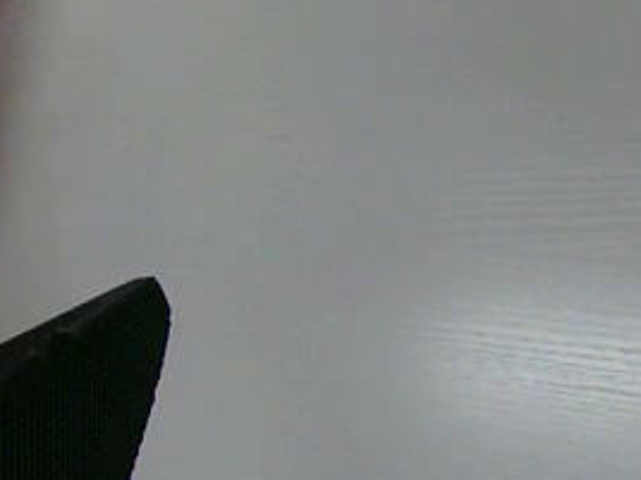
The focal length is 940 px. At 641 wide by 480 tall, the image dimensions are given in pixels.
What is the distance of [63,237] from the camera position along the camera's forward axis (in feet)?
2.121

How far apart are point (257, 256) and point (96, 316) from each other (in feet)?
1.303

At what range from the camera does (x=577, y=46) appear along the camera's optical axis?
420 mm

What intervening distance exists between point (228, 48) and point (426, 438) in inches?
10.47

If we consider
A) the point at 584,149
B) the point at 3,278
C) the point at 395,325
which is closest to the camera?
the point at 584,149

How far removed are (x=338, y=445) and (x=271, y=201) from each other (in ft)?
0.456

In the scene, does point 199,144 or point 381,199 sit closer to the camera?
point 381,199

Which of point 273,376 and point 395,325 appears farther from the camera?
point 273,376

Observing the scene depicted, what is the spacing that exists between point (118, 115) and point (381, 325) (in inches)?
10.14

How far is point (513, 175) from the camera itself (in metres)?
0.433

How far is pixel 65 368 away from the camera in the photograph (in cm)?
12.2

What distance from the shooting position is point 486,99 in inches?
17.66

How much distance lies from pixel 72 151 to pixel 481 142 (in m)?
0.318

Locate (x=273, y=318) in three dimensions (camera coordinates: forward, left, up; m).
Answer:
(0.517, 0.023, -0.042)

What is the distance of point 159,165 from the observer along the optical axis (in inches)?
23.48

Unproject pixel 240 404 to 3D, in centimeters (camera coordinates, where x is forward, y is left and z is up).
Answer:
(52.4, 4.1, -8.8)

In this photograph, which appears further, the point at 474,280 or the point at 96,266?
the point at 96,266

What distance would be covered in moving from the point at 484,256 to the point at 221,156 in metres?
0.192

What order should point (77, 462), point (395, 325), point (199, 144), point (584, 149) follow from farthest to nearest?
point (199, 144) > point (395, 325) > point (584, 149) > point (77, 462)

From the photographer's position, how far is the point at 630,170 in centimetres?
39.4

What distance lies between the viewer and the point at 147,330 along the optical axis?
0.488ft

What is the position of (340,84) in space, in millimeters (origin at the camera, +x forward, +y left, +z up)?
(511, -12, 84)

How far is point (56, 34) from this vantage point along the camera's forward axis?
0.690 metres
